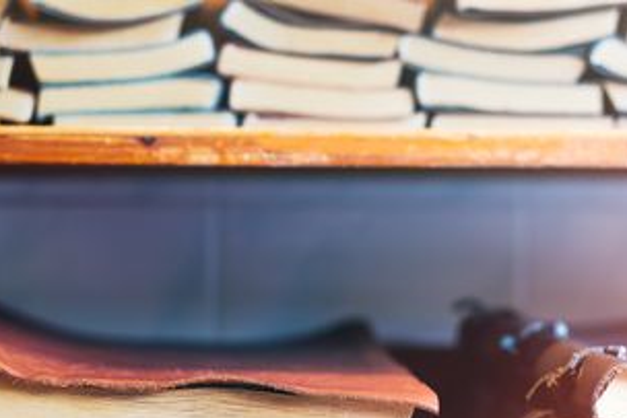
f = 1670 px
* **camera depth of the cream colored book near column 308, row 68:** 22.7 in
